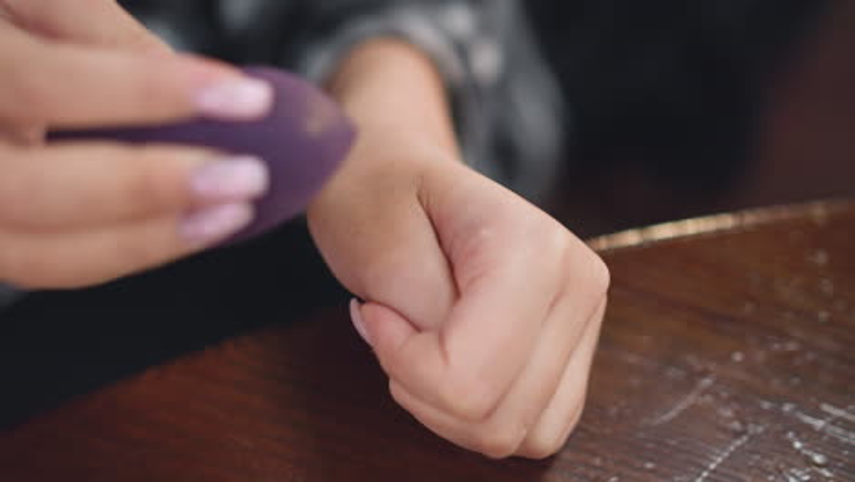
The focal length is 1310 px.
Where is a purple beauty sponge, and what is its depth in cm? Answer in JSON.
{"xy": [271, 137], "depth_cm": 23.6}
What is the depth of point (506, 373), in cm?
26.0
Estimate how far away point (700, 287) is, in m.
0.317
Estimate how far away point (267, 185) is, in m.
0.238
